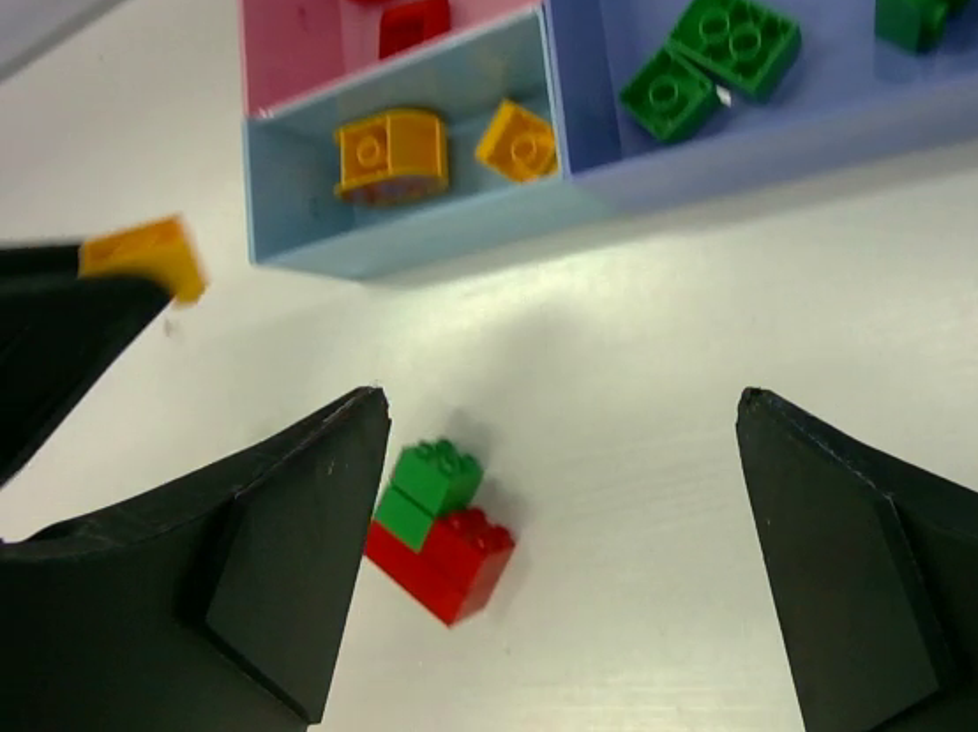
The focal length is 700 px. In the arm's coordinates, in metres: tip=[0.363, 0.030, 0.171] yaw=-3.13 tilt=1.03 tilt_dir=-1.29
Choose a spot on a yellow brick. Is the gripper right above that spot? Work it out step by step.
Yellow brick: at (519, 149)
Spot straight below the gripper: (726, 392)
Offset right in the picture ≈ -0.089 m
Offset up in the picture ≈ 0.116 m
Picture right, in the arm's axes = (cos(yaw), sin(yaw)) = (cos(-3.13), sin(-3.13)) = (-1.000, -0.012)
Picture up, in the arm's axes = (-sin(yaw), cos(yaw)) = (0.012, -1.000)
Move = offset right × picture right + offset up × picture up = -0.089 × (-1.000, -0.012) + 0.116 × (0.012, -1.000) = (0.090, -0.115) m
New position = tip + move = (0.363, 0.030) + (0.090, -0.115) = (0.453, -0.085) m
Length of the move = √(0.090² + (-0.115)²) = 0.146 m
Lined up (within 0.02 m)? 0.146 ≥ 0.02, so no
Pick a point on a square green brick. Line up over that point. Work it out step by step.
Square green brick: at (442, 477)
Spot straight below the gripper: (726, 392)
Offset right in the picture ≈ -0.127 m
Offset up in the picture ≈ -0.039 m
Picture right, in the arm's axes = (cos(yaw), sin(yaw)) = (cos(-3.13), sin(-3.13)) = (-1.000, -0.012)
Picture up, in the arm's axes = (-sin(yaw), cos(yaw)) = (0.012, -1.000)
Move = offset right × picture right + offset up × picture up = -0.127 × (-1.000, -0.012) + (-0.039) × (0.012, -1.000) = (0.127, 0.041) m
New position = tip + move = (0.363, 0.030) + (0.127, 0.041) = (0.490, 0.071) m
Length of the move = √(0.127² + 0.041²) = 0.133 m
Already lined up (within 0.02 m)? 0.133 ≥ 0.02, so no
